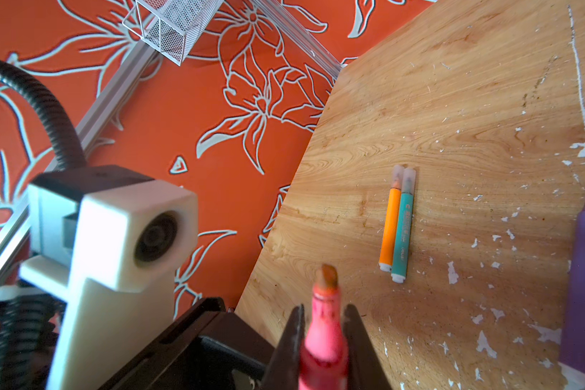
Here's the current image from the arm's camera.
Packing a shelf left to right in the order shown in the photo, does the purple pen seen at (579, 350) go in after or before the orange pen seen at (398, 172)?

after

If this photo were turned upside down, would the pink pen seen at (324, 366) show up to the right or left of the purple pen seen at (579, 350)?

right

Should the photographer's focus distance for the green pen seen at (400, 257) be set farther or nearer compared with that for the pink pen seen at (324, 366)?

farther

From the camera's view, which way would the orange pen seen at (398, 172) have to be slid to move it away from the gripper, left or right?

right

